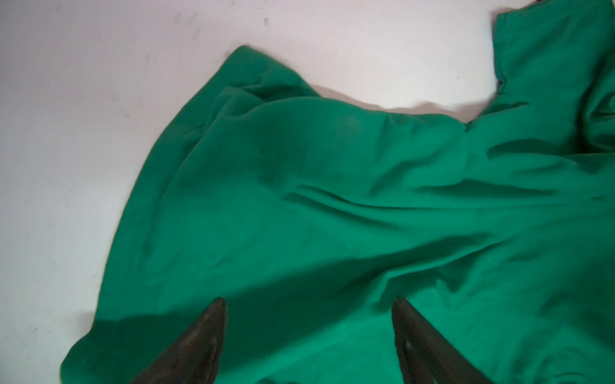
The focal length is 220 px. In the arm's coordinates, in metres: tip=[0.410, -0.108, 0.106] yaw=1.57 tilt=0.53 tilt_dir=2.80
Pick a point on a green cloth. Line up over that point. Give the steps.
Green cloth: at (308, 207)
Where the gripper would land: (286, 255)
Offset right in the picture: about 0.019 m
Offset up in the picture: about 0.039 m
Picture right, in the arm's axes = (cos(yaw), sin(yaw)) = (cos(1.57), sin(1.57)) = (0.001, 1.000)
Picture up, in the arm's axes = (-sin(yaw), cos(yaw)) = (-1.000, 0.001)
Move = offset right * picture right + offset up * picture up = 0.019 * (0.001, 1.000) + 0.039 * (-1.000, 0.001) = (-0.039, 0.019) m
Goal = tip + move = (0.410, -0.108) + (-0.039, 0.019) = (0.371, -0.089) m
Distance to move = sqrt((-0.039)^2 + 0.019^2) = 0.043 m
Lined up already (within 0.02 m)? 0.043 >= 0.02, so no
